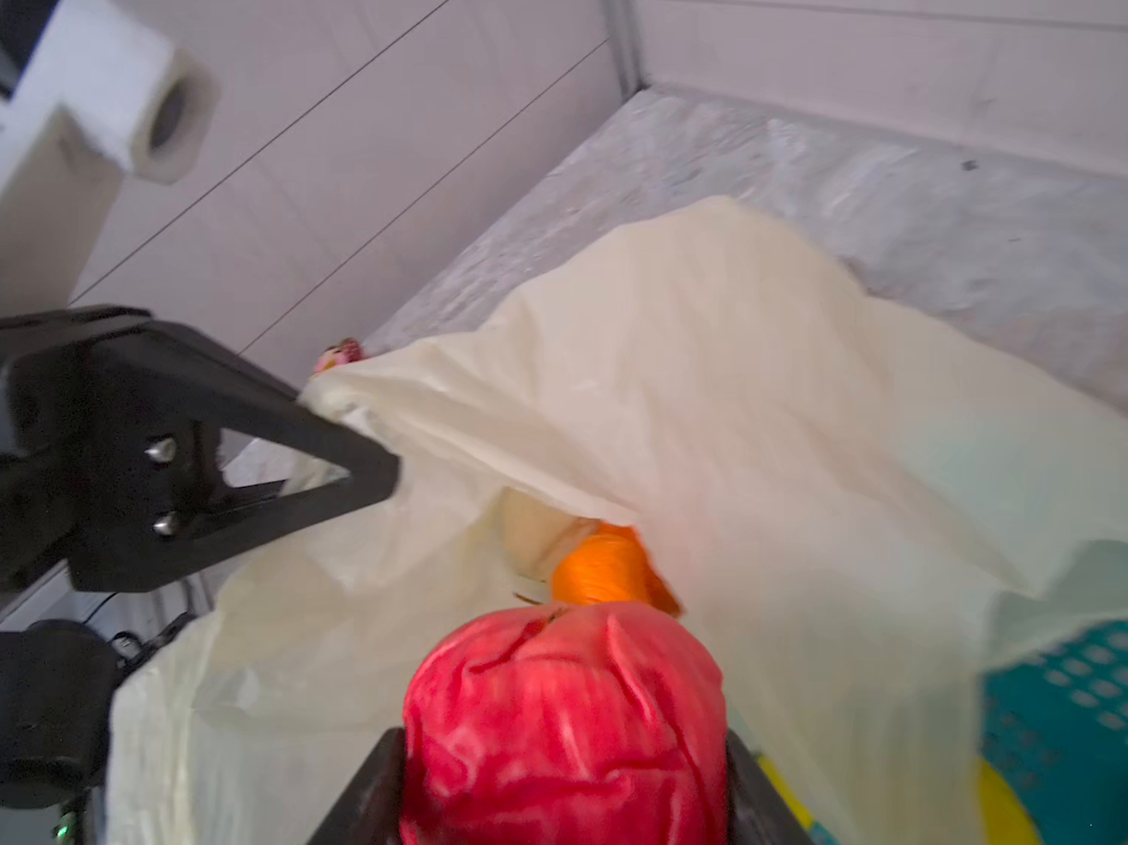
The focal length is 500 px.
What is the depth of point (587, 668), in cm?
7.4
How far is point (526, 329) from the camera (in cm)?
19.6
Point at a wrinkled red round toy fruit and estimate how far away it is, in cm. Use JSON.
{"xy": [565, 711], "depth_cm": 7.1}
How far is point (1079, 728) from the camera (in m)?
0.230
